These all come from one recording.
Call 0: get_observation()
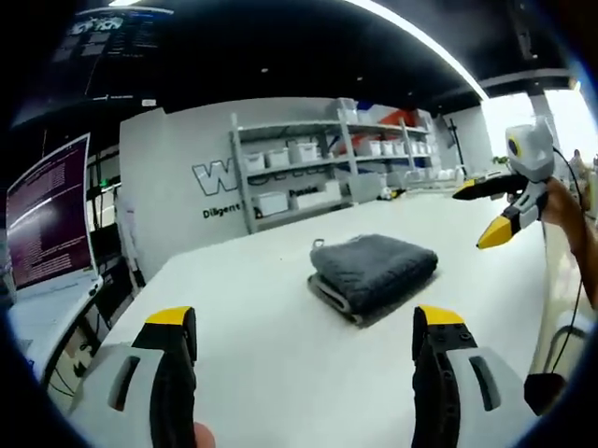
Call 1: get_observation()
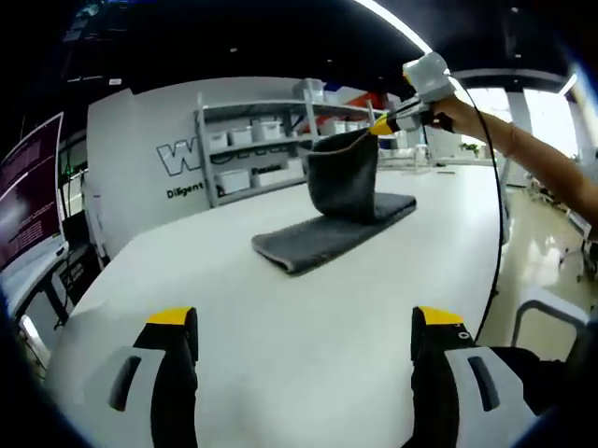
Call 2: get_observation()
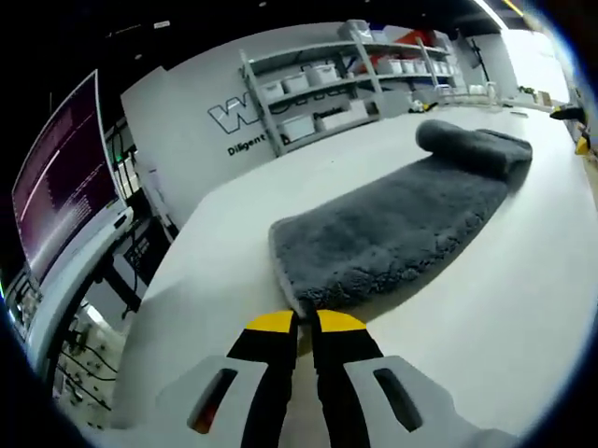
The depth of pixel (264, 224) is 0.32 meters.
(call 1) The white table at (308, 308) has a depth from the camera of 0.19 meters.
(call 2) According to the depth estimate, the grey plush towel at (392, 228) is 0.16 meters from the camera.
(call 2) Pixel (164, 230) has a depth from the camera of 2.01 meters.
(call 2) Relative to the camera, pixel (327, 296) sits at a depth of 0.12 meters.
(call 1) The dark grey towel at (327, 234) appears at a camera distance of 0.35 meters.
